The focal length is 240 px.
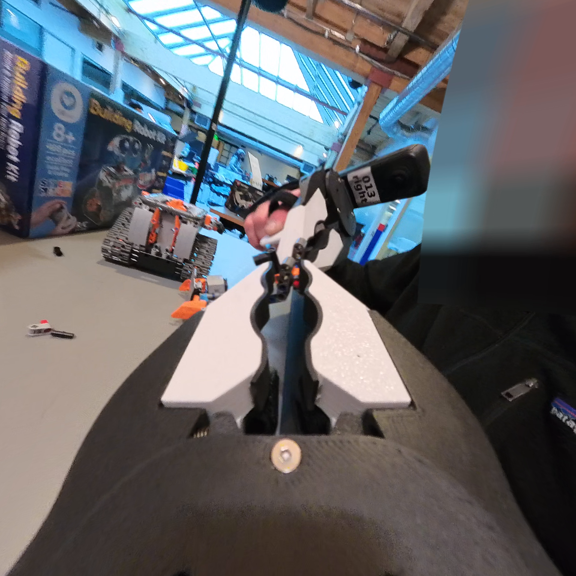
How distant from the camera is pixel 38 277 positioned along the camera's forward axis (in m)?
0.28

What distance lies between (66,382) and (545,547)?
35.7 cm

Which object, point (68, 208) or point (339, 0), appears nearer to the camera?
point (68, 208)

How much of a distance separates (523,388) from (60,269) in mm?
520

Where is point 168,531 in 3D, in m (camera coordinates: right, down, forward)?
(-0.020, 0.040, 0.040)

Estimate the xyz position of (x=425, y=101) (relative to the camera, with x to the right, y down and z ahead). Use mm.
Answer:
(2033, -2745, 3564)

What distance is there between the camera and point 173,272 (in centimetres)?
39.3

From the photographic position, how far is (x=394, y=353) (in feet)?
0.25

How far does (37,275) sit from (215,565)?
0.38 m

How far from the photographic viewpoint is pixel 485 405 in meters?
0.21

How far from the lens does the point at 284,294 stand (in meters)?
0.15

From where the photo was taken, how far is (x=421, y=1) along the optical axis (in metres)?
2.43

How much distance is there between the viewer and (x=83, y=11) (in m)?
4.83

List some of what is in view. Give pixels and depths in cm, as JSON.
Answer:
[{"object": "printed kit box", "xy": [62, 149], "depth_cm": 33.4}, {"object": "grey table", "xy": [78, 358], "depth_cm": 21.3}]

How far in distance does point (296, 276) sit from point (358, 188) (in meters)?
0.17

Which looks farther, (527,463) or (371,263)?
(371,263)

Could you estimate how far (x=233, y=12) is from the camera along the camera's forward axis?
339.1cm

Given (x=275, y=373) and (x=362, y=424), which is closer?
(x=362, y=424)
